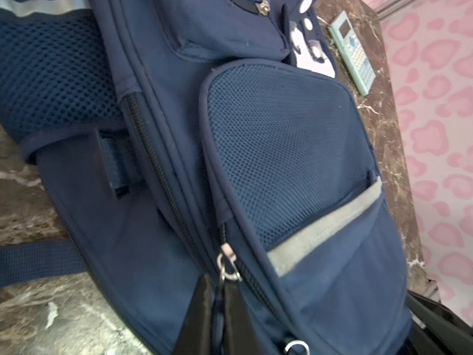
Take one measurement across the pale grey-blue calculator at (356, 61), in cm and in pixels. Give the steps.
True size ~ 15.8 cm
Opposite edges: (336, 19), (369, 89)
Size in the image = sqrt((369 - 336)**2 + (89 - 19)**2) = 77 px
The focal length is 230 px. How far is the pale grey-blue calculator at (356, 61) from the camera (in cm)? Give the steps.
Depth = focal length * true size / size in the image = 230 * 15.8 / 77 = 47.2 cm
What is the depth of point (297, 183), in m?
0.14
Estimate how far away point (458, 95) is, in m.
0.58
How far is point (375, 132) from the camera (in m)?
0.52
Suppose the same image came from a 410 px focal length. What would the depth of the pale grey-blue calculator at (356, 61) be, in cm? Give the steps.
Depth = focal length * true size / size in the image = 410 * 15.8 / 77 = 84.1 cm
